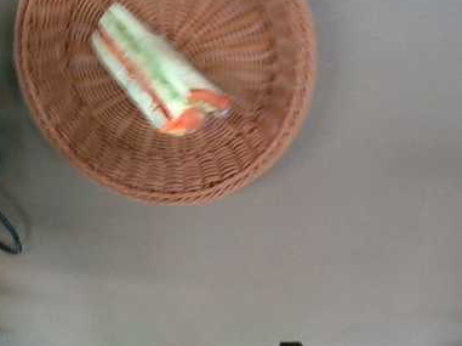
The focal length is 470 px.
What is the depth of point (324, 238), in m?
0.588
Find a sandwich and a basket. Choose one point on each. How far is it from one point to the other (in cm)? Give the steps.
Sandwich: pixel (155, 84), depth ≈ 40.8 cm
Basket: pixel (240, 4), depth ≈ 46.7 cm
Gap in the image plane ≈ 12.1 cm
Depth gap = 46.7 - 40.8 = 5.9 cm
Distance = √(gap in the image plane² + depth gap²) = √(12.1² + 5.9²) = 13.5 cm
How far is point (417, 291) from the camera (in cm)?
61.0
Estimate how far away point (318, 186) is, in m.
0.556
